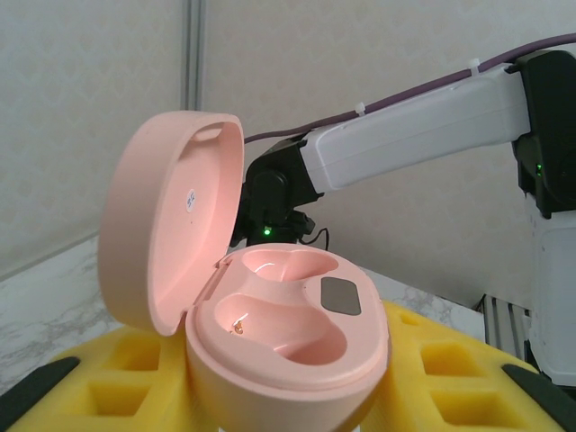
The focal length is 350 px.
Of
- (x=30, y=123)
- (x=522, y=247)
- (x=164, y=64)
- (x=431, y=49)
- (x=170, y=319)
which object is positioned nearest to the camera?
(x=170, y=319)

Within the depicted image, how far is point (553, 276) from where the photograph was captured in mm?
303

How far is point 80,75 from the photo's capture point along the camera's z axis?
56.2 cm

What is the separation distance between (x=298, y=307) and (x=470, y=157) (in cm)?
65.3

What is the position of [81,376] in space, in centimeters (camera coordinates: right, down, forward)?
(-3.3, 2.6, 5.6)

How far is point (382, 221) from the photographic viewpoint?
0.74 meters

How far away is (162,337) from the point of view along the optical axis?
0.220ft

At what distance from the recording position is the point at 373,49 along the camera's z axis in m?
0.62

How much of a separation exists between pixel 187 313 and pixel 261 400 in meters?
0.02

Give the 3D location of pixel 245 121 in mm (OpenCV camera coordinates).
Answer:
(-93, -213, 792)

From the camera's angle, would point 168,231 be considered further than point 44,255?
No

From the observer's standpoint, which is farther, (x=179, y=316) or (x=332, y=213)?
(x=332, y=213)

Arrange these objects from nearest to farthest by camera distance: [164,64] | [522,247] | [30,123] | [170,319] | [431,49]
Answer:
[170,319] → [30,123] → [431,49] → [522,247] → [164,64]

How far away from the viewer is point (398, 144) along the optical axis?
0.971 ft

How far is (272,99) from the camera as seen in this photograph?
74.4cm

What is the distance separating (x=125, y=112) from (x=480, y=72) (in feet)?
2.02

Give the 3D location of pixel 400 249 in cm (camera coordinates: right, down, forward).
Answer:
(24.2, 7.3, 74.5)

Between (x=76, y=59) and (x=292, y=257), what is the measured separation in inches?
24.26

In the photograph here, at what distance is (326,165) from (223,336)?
0.27 metres

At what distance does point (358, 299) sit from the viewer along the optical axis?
7.6 centimetres

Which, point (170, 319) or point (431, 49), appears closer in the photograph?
point (170, 319)

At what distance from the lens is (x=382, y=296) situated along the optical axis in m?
0.64

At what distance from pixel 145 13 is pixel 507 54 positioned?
24.10 inches
